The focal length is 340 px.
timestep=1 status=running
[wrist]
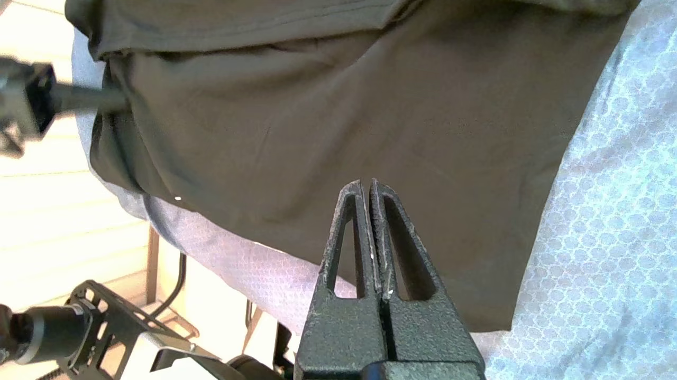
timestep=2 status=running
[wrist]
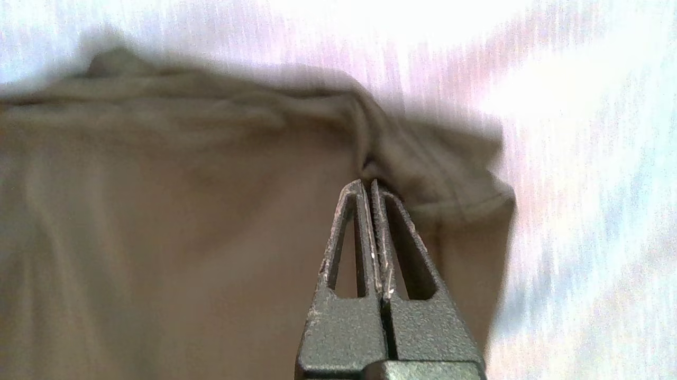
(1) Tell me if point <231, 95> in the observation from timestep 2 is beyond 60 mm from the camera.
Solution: yes
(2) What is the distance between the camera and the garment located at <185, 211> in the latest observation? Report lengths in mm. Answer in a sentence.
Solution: The garment located at <185, 211> in the latest observation lies at roughly 161 mm from the camera.
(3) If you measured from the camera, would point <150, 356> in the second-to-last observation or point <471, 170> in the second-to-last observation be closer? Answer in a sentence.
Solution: Of point <150, 356> in the second-to-last observation and point <471, 170> in the second-to-last observation, nearest the camera position is point <471, 170> in the second-to-last observation.
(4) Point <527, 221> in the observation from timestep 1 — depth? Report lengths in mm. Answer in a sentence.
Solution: The picture puts point <527, 221> in the observation from timestep 1 at a depth of 194 mm.
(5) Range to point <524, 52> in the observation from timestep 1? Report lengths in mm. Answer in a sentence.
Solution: Seen from the camera, point <524, 52> in the observation from timestep 1 lies at a depth of 180 mm.
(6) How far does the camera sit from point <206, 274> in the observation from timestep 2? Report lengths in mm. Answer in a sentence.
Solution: The distance from the camera to point <206, 274> in the observation from timestep 2 is 157 mm.
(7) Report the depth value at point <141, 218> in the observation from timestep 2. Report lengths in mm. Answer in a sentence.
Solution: From the lens, point <141, 218> in the observation from timestep 2 is about 168 mm away.
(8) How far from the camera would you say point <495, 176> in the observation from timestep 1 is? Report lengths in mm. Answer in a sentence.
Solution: The camera sees point <495, 176> in the observation from timestep 1 at a depth of 198 mm.
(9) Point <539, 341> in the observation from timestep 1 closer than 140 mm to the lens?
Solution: no
